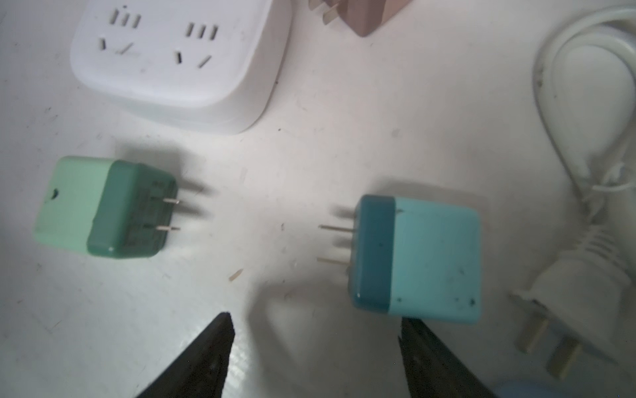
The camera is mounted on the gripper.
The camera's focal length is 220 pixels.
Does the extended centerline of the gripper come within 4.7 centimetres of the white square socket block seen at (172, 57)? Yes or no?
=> No
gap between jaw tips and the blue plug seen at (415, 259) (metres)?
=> Close to 0.049 metres.
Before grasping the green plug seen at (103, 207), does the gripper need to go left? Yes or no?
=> Yes
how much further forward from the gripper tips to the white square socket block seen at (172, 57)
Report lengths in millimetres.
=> That'd be 57 millimetres.
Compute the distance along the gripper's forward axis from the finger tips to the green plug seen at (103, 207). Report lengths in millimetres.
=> Roughly 22 millimetres ahead of the tips.
